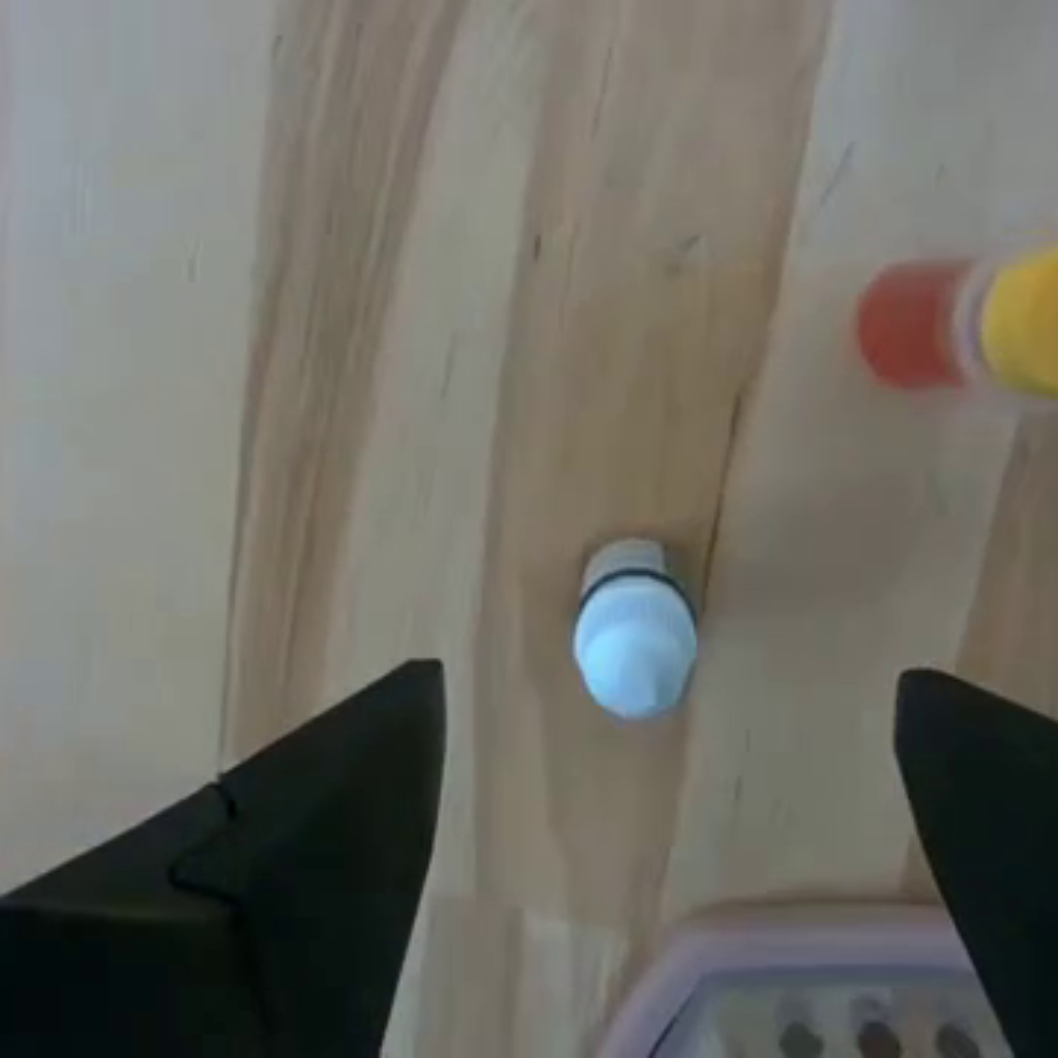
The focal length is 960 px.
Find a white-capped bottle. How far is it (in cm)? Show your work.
Position in the image: (636, 624)
Opposite edges: (574, 628), (695, 628)
Size in the image = 695 - 574 = 121 px
Actual size ≈ 1.7 cm
Distance = focal length · actual size / size in the image = 960 · 1.7 / 121 = 13.5 cm
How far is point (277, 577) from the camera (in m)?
0.171
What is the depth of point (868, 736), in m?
0.172
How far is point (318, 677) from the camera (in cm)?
17.5
